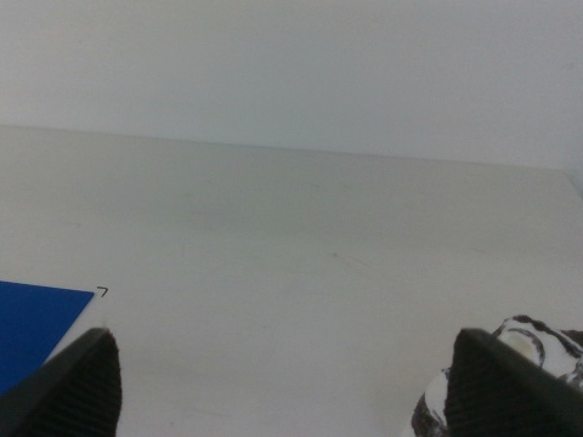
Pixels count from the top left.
**Question:** Guess how far the spot at [154, 330] is from the lens. (in millimeters)
**Answer:** Depth: 352 mm.

**Question:** depth check: the spot at [97, 355] vs the spot at [306, 296], which is farther
**Answer:** The more distant is the spot at [306, 296].

**Question:** For this image, determine the depth of the spot at [5, 198]. (in millimeters)
**Answer:** Maybe 518 mm.

**Question:** I'm checking: the spot at [537, 33] further than 280 mm from the camera?
**Answer:** Yes.

**Question:** Depth estimate for the spot at [569, 145], please. (in millimeters)
**Answer:** Its depth is about 602 mm.

